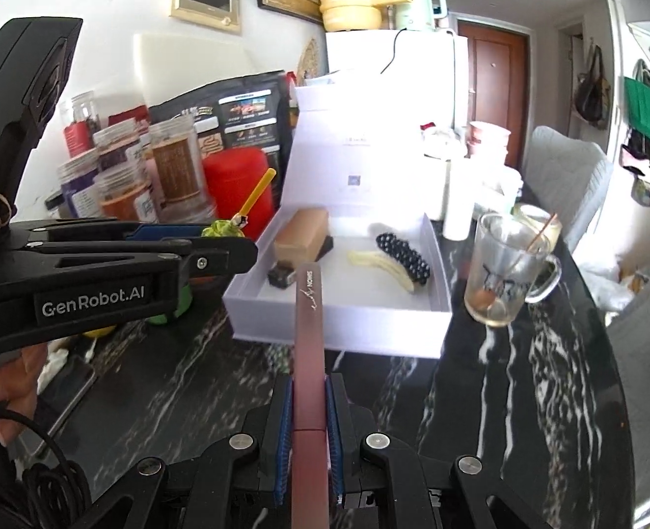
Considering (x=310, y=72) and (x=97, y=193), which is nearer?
(x=97, y=193)

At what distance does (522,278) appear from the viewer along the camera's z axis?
260 mm

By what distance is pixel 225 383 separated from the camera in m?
0.268

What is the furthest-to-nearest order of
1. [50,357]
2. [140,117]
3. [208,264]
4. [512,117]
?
[512,117] > [140,117] > [50,357] > [208,264]

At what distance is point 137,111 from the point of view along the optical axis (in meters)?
0.401

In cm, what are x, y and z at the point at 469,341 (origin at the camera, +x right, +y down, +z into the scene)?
(15.9, 8.0, 29.6)

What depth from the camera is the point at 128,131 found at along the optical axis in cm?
28.8

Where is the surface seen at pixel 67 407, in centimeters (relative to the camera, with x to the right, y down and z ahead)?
(-29.4, 15.2, 22.1)

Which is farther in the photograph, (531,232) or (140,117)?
(140,117)

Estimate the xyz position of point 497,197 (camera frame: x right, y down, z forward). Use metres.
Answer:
(0.308, -0.127, 0.472)

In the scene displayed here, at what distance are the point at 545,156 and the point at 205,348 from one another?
983 millimetres

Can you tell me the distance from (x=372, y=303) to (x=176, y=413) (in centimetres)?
24.6

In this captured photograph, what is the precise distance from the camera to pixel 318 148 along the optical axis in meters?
0.495

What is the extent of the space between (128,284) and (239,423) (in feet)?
0.685

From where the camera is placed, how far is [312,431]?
95 millimetres

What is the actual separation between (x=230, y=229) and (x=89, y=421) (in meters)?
0.278

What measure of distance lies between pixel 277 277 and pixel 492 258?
0.250 metres

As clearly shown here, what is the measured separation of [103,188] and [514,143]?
4160mm

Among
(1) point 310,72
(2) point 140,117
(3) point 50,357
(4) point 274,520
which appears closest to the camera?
(4) point 274,520

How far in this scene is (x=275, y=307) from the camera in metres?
0.282

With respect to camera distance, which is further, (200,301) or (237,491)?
(200,301)

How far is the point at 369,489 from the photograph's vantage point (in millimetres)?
56

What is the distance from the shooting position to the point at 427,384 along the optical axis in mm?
258
